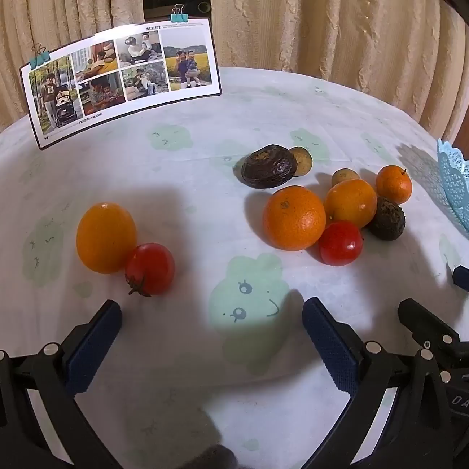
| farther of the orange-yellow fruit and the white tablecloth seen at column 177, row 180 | The white tablecloth. |
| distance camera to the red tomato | 10 cm. |
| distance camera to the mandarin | 14 cm. |
